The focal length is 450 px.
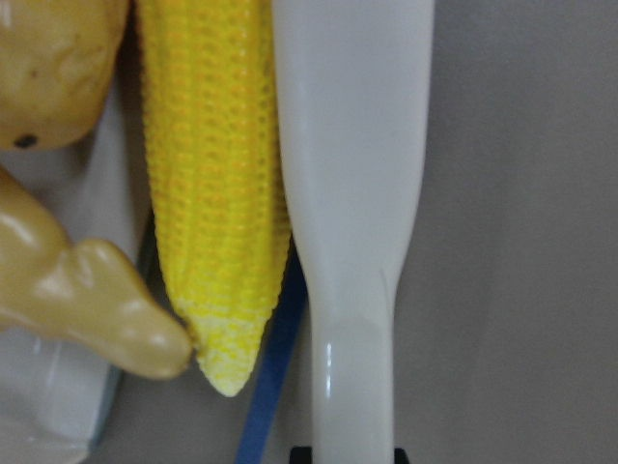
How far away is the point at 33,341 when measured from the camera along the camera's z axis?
0.161 m

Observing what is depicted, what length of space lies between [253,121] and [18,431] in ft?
0.470

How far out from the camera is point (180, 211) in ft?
0.440

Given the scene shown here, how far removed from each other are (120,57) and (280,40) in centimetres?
6.9

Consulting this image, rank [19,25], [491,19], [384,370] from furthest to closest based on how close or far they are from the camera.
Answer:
[491,19] > [384,370] > [19,25]

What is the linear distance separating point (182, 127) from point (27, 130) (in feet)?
0.125

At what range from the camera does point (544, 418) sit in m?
0.182

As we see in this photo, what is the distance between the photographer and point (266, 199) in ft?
0.438

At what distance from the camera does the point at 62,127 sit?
117 millimetres

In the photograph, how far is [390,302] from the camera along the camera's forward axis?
0.121 m

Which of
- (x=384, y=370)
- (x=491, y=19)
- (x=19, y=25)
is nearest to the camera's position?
(x=19, y=25)

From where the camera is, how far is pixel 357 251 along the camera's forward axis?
120 mm

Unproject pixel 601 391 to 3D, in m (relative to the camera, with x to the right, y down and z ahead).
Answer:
(0.119, 0.066, 0.182)

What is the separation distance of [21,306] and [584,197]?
0.195 metres

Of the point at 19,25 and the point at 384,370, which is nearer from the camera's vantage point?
the point at 19,25

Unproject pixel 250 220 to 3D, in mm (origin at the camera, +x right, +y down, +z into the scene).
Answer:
(-18, -3, 133)

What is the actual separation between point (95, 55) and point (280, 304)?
0.102 m

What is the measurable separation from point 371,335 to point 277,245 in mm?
42

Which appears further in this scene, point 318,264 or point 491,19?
point 491,19

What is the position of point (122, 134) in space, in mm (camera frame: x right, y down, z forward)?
(-65, -33, 154)

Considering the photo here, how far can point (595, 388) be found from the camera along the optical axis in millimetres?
182

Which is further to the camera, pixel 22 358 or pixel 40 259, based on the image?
pixel 22 358

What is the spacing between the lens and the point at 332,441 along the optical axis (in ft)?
0.396
